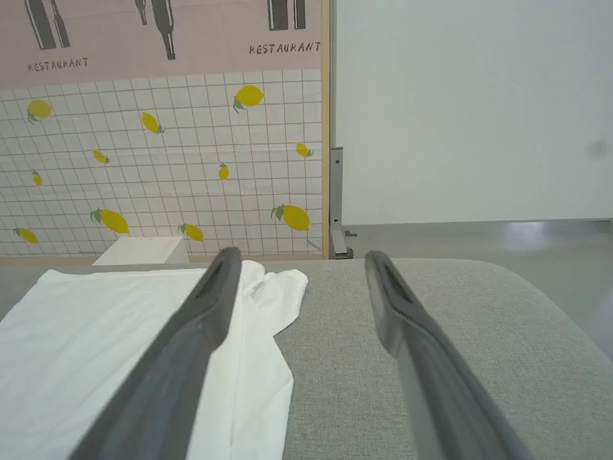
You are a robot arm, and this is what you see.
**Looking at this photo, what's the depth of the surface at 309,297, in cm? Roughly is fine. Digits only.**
41

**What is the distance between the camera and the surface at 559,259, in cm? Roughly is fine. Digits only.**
108

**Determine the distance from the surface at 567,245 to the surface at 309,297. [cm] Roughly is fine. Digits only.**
119

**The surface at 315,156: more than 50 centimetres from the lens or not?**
Yes

